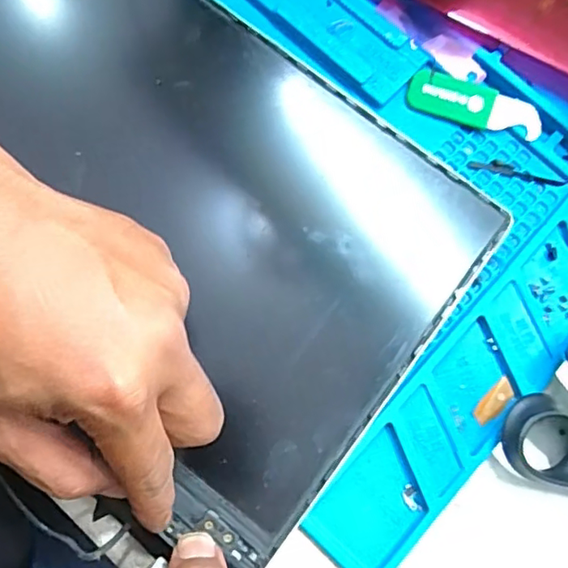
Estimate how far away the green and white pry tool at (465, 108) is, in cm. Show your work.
Opposite edges: (407, 86), (541, 126)
True size parallel to the image plane ~ 7.5 cm
Size in pixels = sqrt((541 - 407)**2 + (126 - 86)**2) = 140 px
Focal length ~ 570 px
Depth = focal length * true size / size in pixels = 570 * 7.5 / 140 = 30.5 cm
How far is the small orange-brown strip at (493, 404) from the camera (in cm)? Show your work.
Opposite edges: (510, 383), (477, 422)
True size parallel to the image plane ~ 2.5 cm
Size in pixels = sqrt((510 - 477)**2 + (422 - 383)**2) = 51 px
Depth = focal length * true size / size in pixels = 570 * 2.5 / 51 = 27.9 cm
